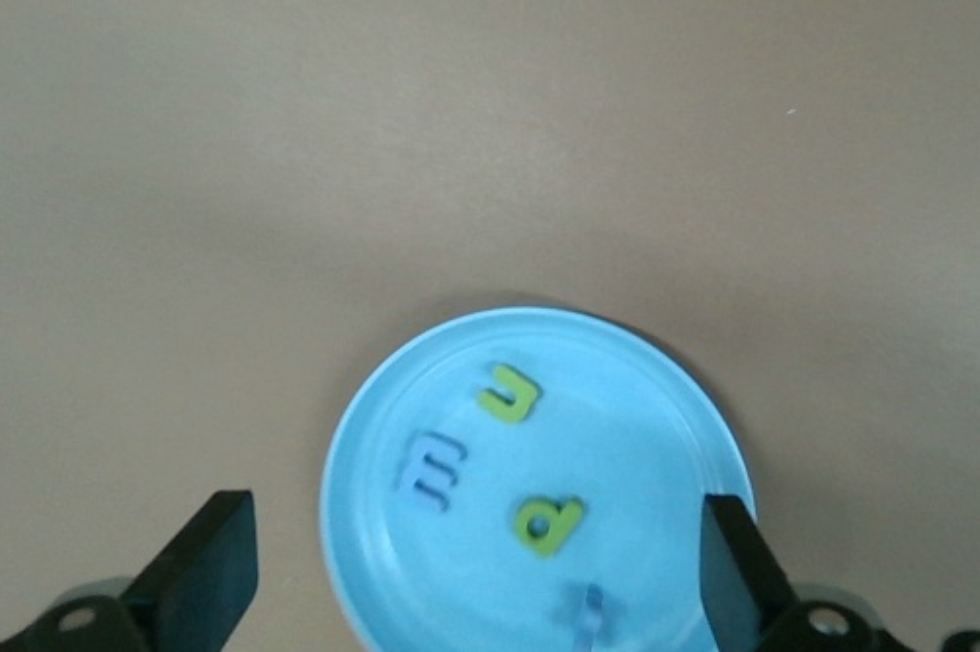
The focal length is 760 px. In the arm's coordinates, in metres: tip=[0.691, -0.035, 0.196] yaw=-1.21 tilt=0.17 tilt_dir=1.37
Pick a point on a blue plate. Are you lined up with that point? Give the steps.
Blue plate: at (522, 467)
Where the gripper would land: (565, 383)
Offset right in the picture ≈ -0.022 m
Offset up in the picture ≈ -0.041 m
Picture right, in the arm's axes = (cos(yaw), sin(yaw)) = (cos(-1.21), sin(-1.21)) = (0.353, -0.936)
Picture up, in the arm's axes = (-sin(yaw), cos(yaw)) = (0.936, 0.353)
Move = offset right × picture right + offset up × picture up = -0.022 × (0.353, -0.936) + (-0.041) × (0.936, 0.353) = (-0.046, 0.006) m
New position = tip + move = (0.691, -0.035) + (-0.046, 0.006) = (0.645, -0.029) m
Length of the move = √((-0.046)² + 0.006²) = 0.046 m
Lined up (within 0.02 m)? 0.046 ≥ 0.02, so no
